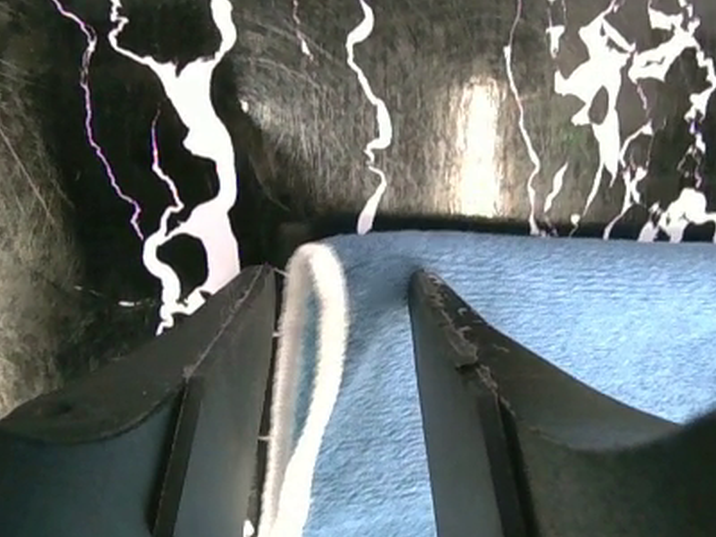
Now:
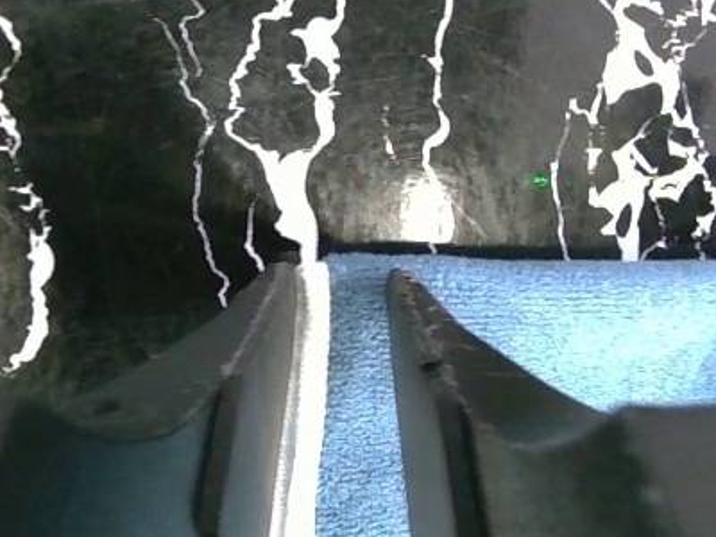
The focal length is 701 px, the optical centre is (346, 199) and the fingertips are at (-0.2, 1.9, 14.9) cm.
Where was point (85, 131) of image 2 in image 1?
out of view
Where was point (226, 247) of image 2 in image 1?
[131, 171]
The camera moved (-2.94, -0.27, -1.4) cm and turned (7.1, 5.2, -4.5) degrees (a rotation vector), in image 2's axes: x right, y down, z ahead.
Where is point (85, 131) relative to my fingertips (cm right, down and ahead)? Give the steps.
Same point in image 1: out of view, so can't triangulate
Depth by eye ≈ 13.1 cm
Right of the camera = (x - centre x) · depth / focal length = (85 - 346) · 13.1 / 701 = -4.9 cm
Down from the camera = (y - centre y) · depth / focal length = (131 - 199) · 13.1 / 701 = -1.3 cm
From the fingertips = (right, down, depth) - fingertips = (-4.9, -1.3, 13.1) - (-0.2, 1.9, 14.9) = (-4.7, -3.2, -1.8) cm
Would closing now pinch that exact spot? no
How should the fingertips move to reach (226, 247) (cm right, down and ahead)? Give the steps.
Same point in image 1: (131, 171)
Lens distortion: small
Corrected for the turn = (131, 171) rotated by (-7.1, -5.2, 4.5) degrees = (58, 239)
Parallax in x = 58 - 226 = -168 px
Pixels from centre = 58 - 346 = -288 px
Depth = (focal length · move right - pixels from centre · move ahead) / parallax = (701 · (-2.94) - (-288) · (-1.4)) / (-168) = (-2060.94 - 403.2) / (-168) = -2464.14 / (-168) = 14.7 cm
Right of the camera = (x - centre x) · depth / focal length = (226 - 346) · 14.7 / 701 = -2.5 cm
Down from the camera = (y - centre y) · depth / focal length = (247 - 199) · 14.7 / 701 = 1.0 cm
From the fingertips = (right, down, depth) - fingertips = (-2.5, 1.0, 14.7) - (-0.2, 1.9, 14.9) = (-2.3, -0.9, -0.2) cm
Would closing now pinch that exact spot? maybe
